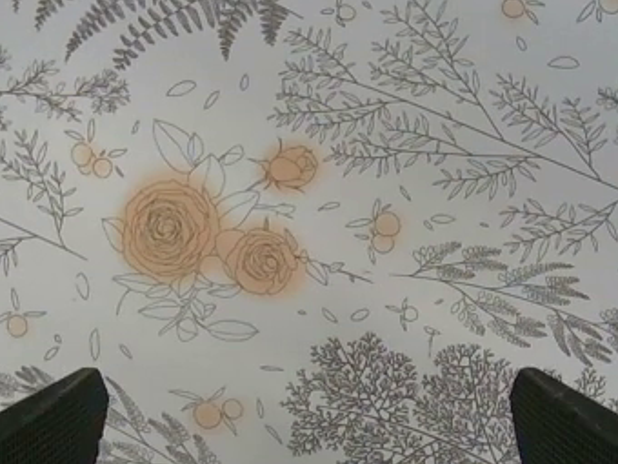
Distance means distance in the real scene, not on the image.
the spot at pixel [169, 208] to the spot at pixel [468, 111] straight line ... 13 centimetres
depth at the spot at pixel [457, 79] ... 29 centimetres
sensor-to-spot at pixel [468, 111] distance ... 28 centimetres
